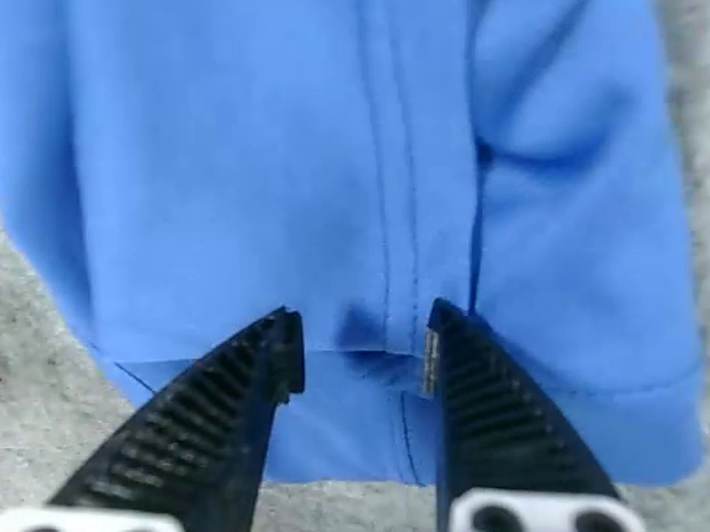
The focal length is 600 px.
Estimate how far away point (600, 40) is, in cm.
8.8
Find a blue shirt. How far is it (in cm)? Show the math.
Location: (251, 134)
Opposite edges: (0, 209), (684, 209)
Span in pixels = 684 - 0 = 684 px
Physical span ≈ 14.0 cm
Depth = focal length * physical span / span in pixels = 600 * 14.0 / 684 = 12.3 cm
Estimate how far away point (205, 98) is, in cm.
12.1
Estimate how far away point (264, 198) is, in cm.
12.8
